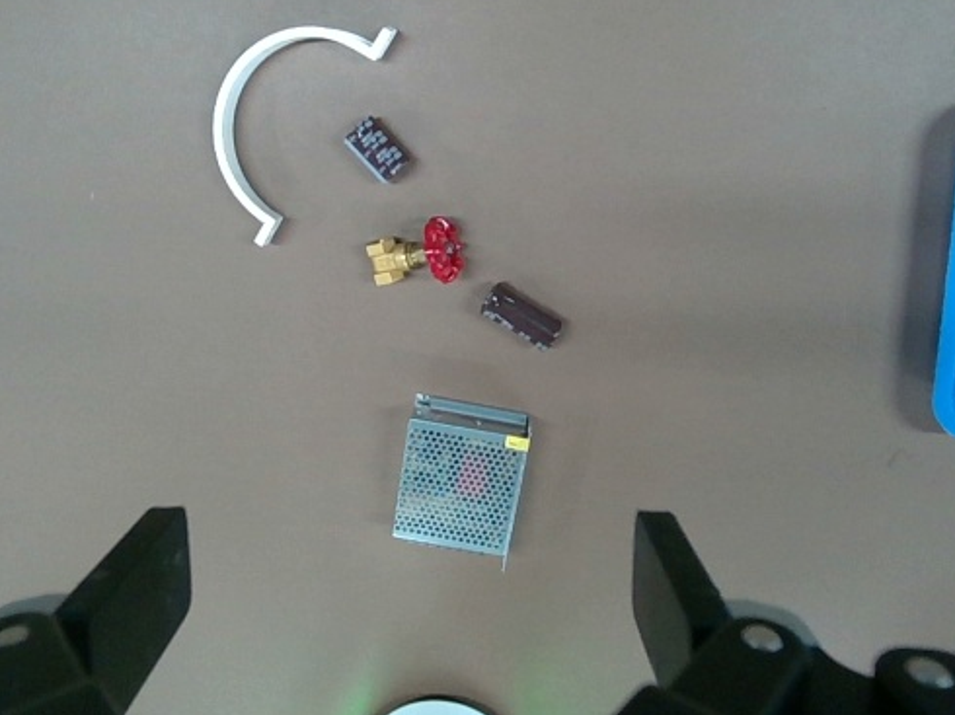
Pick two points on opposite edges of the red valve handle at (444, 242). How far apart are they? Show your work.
Physical size ~ 5.1 cm
Edge pixels: (444, 217), (444, 283)
Size in pixels = 283 - 217 = 66 px
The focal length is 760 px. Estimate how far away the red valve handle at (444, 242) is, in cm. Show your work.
Depth = focal length * physical size / size in pixels = 760 * 5.1 / 66 = 58.7 cm
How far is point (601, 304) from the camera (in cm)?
62.0
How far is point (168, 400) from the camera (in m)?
0.67
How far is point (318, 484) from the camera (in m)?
0.67
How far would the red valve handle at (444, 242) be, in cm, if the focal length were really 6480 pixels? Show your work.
Depth = focal length * physical size / size in pixels = 6480 * 5.1 / 66 = 500.7 cm
